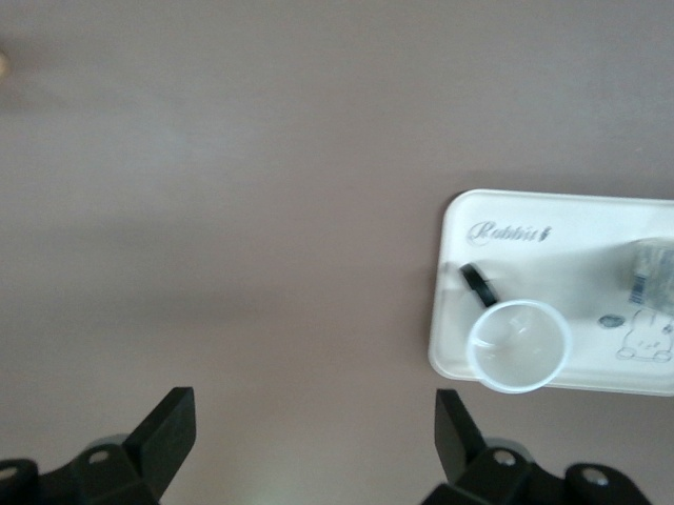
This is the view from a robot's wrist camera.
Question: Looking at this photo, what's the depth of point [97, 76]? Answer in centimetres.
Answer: 44.3 centimetres

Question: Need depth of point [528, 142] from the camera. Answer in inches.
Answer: 16.8 inches

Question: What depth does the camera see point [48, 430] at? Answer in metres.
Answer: 0.550 metres

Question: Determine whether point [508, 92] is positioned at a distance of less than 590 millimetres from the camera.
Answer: yep

